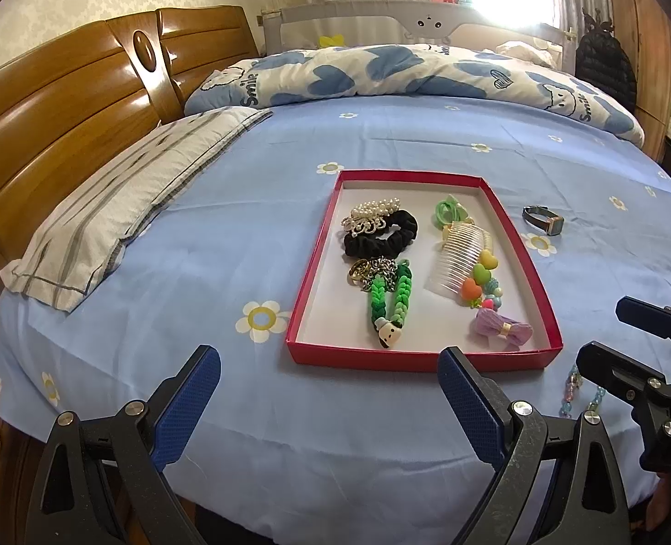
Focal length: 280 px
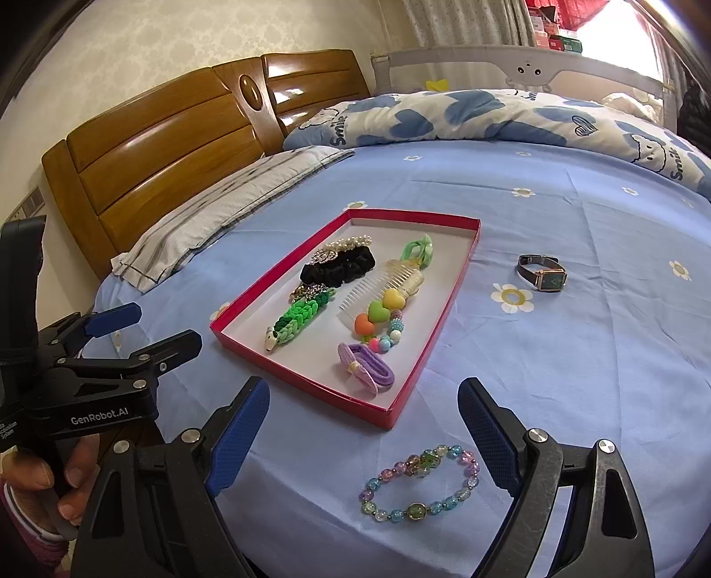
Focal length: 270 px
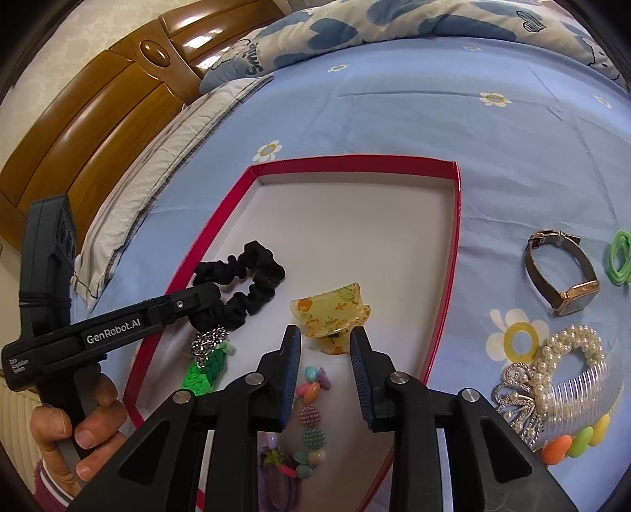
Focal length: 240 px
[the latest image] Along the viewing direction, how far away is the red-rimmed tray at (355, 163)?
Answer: 7.6 inches
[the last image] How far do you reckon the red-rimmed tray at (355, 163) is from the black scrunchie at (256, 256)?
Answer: 4.4 inches
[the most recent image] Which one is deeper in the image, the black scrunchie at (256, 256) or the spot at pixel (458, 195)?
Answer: The black scrunchie at (256, 256)
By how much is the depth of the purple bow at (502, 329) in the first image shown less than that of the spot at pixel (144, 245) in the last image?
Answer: 5.5 inches
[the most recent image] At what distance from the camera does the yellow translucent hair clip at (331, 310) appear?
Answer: 5.1 inches
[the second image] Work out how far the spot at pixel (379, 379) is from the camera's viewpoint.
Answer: 7.6 inches
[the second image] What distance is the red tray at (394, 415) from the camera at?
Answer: 6.6 inches
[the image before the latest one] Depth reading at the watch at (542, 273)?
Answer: 9.2 inches
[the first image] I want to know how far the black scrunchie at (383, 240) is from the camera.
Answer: 10.9 inches
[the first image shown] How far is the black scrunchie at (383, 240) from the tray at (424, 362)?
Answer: 5.3 inches
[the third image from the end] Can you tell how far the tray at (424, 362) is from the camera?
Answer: 7.0 inches
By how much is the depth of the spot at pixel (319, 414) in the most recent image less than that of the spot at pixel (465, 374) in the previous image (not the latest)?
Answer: 2.9 inches
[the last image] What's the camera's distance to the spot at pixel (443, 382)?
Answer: 4.2 inches
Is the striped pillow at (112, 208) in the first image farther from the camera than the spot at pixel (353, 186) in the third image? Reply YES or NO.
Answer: YES
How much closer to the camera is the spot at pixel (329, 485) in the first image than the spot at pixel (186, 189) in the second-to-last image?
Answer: 24.5 inches
